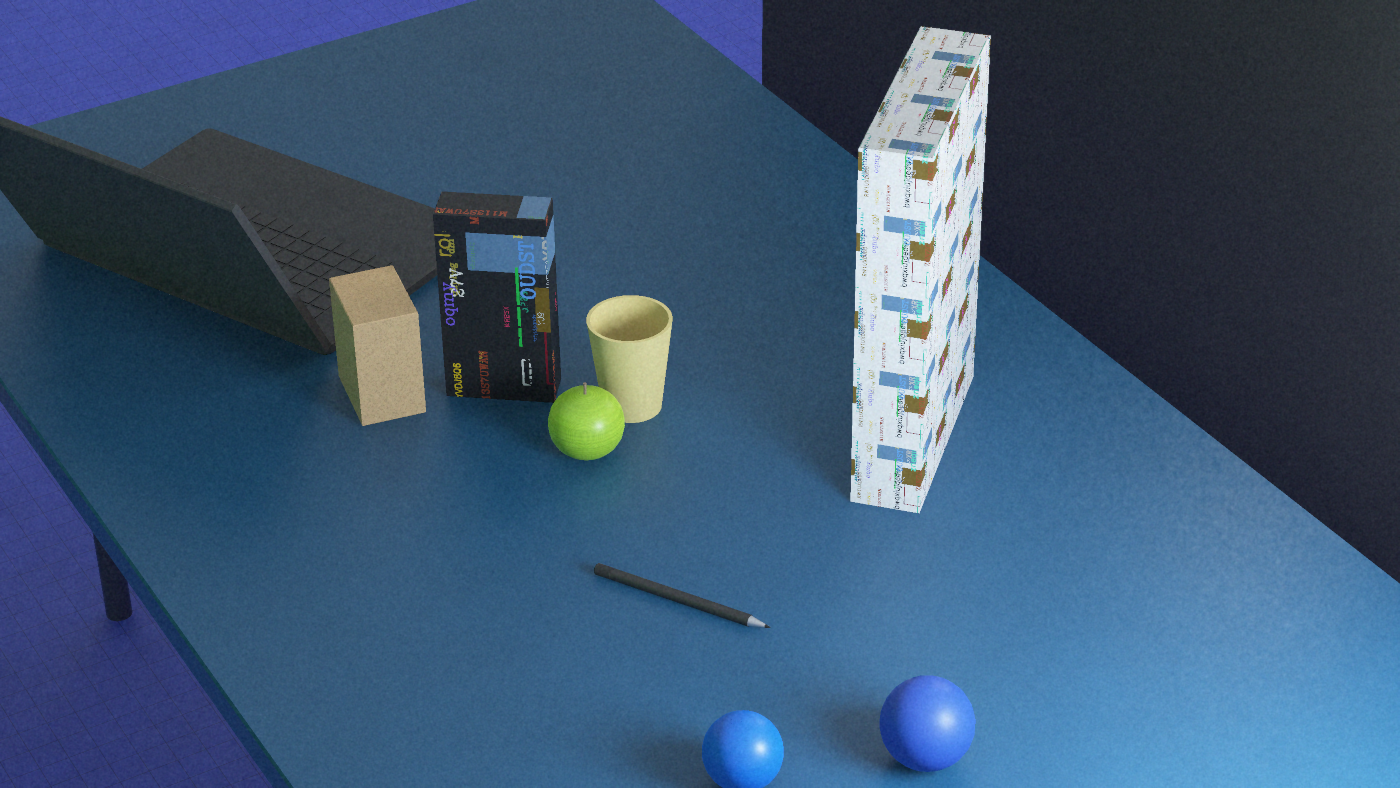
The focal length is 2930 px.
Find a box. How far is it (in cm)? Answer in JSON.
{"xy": [917, 266], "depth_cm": 216.1}
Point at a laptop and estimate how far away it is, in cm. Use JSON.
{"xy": [214, 231], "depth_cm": 236.3}
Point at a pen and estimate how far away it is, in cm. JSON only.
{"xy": [677, 596], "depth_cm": 219.8}
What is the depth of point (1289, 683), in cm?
212.1
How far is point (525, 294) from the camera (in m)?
2.359
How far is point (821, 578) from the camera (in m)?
2.226
